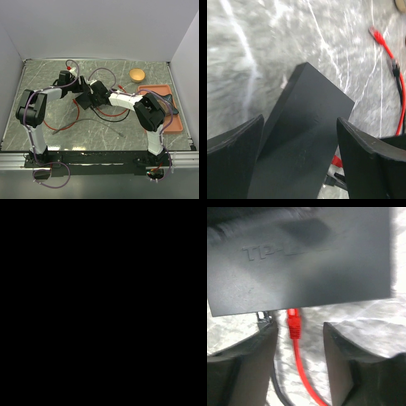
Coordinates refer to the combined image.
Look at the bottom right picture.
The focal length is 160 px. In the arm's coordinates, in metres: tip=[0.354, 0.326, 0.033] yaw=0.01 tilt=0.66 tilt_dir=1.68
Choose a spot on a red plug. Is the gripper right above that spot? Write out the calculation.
Red plug: pixel (294, 325)
Spot straight below the gripper: (300, 324)
Gap right in the picture ≈ -0.006 m
Gap up in the picture ≈ 0.000 m
Picture right, in the arm's axes = (cos(yaw), sin(yaw)) = (cos(0.01), sin(0.01)) = (1.000, 0.010)
Picture up, in the arm's axes = (-sin(yaw), cos(yaw)) = (-0.010, 1.000)
Move = gap right × picture right + gap up × picture up = -0.006 × (1.000, 0.010) + 0.000 × (-0.010, 1.000) = (-0.006, 0.000) m
Target = tip + move = (0.354, 0.326) + (-0.006, 0.000) = (0.348, 0.326) m
Length of the move = √((-0.006)² + 0.000²) = 0.006 m
Lined up (within 0.02 m)? 0.006 < 0.02, so yes
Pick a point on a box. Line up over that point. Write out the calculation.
Box: pixel (294, 256)
Spot straight below the gripper: (300, 324)
Gap right in the picture ≈ -0.003 m
Gap up in the picture ≈ 0.060 m
Picture right, in the arm's axes = (cos(yaw), sin(yaw)) = (cos(0.01), sin(0.01)) = (1.000, 0.010)
Picture up, in the arm's axes = (-sin(yaw), cos(yaw)) = (-0.010, 1.000)
Move = gap right × picture right + gap up × picture up = -0.003 × (1.000, 0.010) + 0.060 × (-0.010, 1.000) = (-0.004, 0.060) m
Target = tip + move = (0.354, 0.326) + (-0.004, 0.060) = (0.350, 0.386) m
Length of the move = √((-0.004)² + 0.060²) = 0.060 m
Lined up to begin with (within 0.02 m)? 0.060 ≥ 0.02, so no
